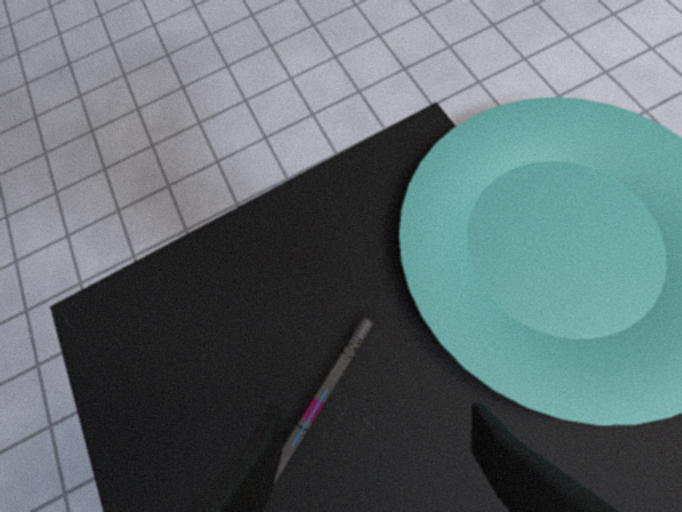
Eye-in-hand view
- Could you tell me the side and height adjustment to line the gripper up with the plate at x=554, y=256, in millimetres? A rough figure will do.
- Right by 134 millimetres, up by 44 millimetres.
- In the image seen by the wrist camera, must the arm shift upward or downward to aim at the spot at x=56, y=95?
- Up.
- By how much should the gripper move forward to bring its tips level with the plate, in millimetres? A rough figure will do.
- Around 128 millimetres.
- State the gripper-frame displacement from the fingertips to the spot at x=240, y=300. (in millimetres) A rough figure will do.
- Left by 85 millimetres, up by 11 millimetres, forward by 139 millimetres.
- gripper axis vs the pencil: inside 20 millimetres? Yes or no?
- No.
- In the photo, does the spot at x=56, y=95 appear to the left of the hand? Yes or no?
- Yes.
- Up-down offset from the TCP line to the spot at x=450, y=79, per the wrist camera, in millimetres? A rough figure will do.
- Up by 188 millimetres.
